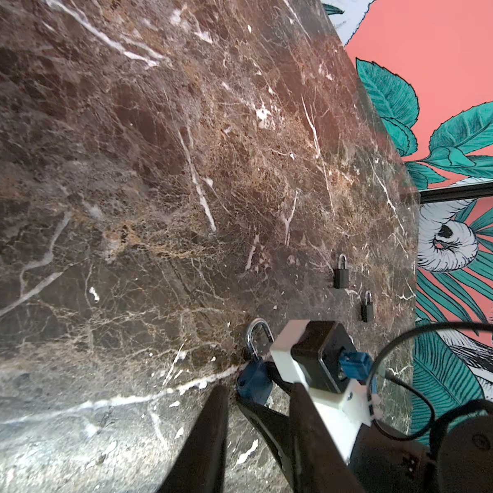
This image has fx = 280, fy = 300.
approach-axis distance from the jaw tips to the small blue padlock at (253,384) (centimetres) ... 11.8
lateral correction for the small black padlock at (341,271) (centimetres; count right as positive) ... +13.7
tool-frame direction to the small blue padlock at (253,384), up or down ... down
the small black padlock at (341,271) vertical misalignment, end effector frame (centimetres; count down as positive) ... +14.3
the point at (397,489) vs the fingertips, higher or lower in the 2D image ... lower
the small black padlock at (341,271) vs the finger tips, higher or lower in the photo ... higher
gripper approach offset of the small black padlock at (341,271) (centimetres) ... 29.6
